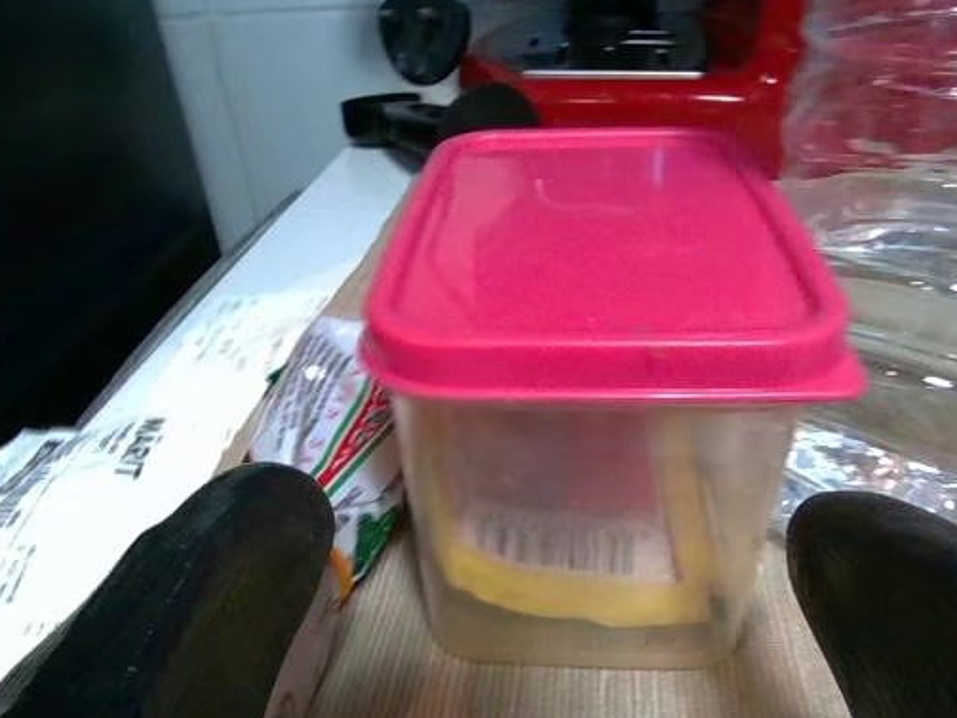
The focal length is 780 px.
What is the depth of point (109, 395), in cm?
23.3
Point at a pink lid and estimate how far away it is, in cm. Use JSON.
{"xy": [562, 265], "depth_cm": 11.5}
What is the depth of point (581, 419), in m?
0.104
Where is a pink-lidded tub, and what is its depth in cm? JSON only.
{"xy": [609, 315], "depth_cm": 10.2}
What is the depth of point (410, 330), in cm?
9.9
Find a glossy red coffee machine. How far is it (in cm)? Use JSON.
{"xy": [600, 61], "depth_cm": 37.3}
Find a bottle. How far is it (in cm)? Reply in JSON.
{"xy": [942, 122], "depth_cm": 10.5}
